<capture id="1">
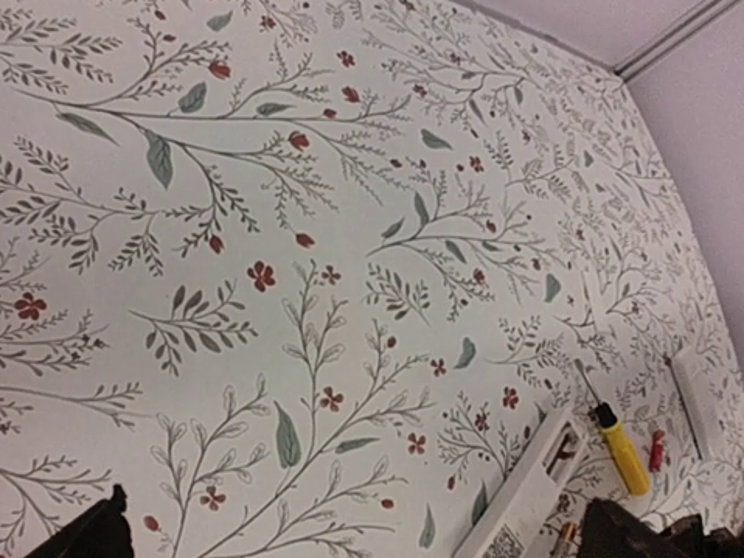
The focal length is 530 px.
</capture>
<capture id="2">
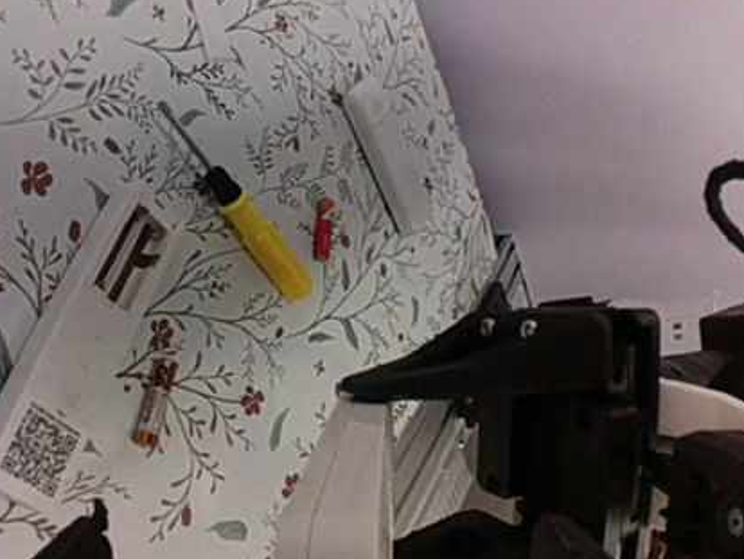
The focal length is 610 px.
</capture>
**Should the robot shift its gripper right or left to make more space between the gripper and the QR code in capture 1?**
left

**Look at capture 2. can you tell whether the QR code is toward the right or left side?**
left

